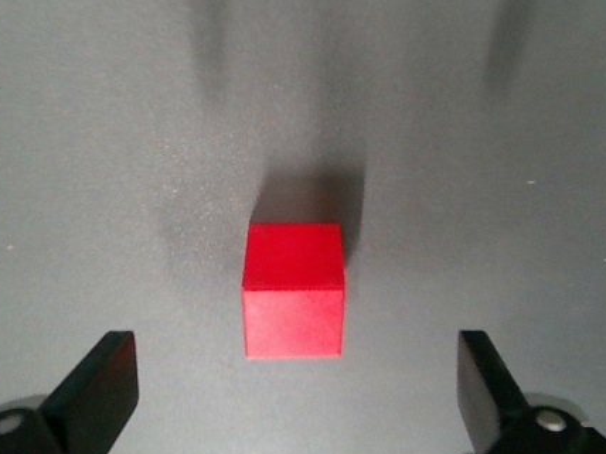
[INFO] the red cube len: 4.7 cm
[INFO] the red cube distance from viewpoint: 18.9 cm
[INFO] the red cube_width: 3.3 cm
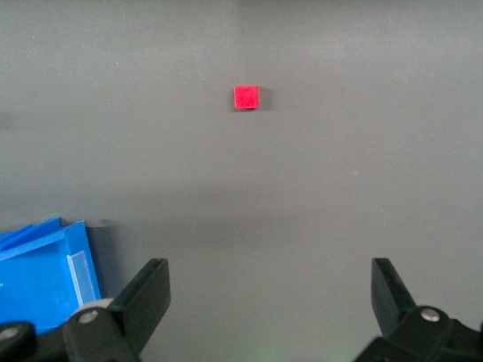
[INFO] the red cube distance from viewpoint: 58.4 cm
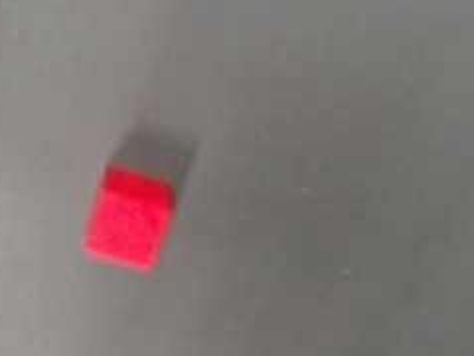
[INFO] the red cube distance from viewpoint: 37.5 cm
